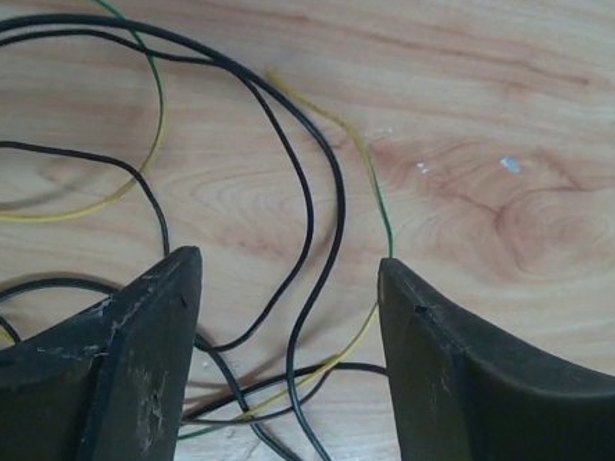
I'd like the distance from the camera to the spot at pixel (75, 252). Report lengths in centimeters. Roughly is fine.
Close to 16cm.
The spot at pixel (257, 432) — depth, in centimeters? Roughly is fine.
20cm or so.
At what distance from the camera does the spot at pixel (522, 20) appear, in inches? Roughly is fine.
Depth: 8in.
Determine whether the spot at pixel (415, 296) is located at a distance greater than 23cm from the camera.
No.
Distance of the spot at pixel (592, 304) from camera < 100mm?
No.
